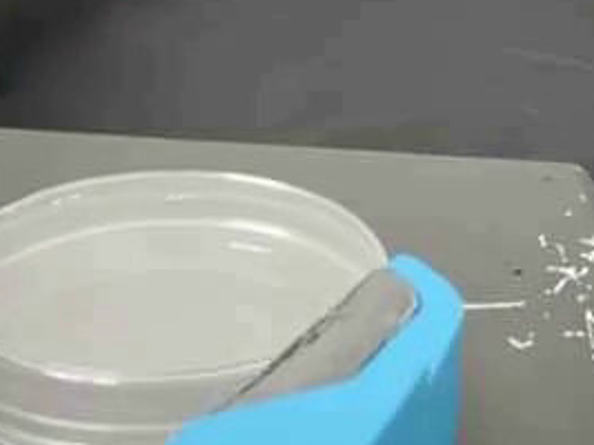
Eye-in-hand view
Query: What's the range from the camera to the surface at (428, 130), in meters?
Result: 0.623 meters
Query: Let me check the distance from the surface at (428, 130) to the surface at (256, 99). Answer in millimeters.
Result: 123 millimeters
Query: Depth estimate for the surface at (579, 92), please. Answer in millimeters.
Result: 688 millimeters
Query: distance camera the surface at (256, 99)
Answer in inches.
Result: 26.3 inches
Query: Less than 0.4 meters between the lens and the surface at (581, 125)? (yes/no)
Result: no
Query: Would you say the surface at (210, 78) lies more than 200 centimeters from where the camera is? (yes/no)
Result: no
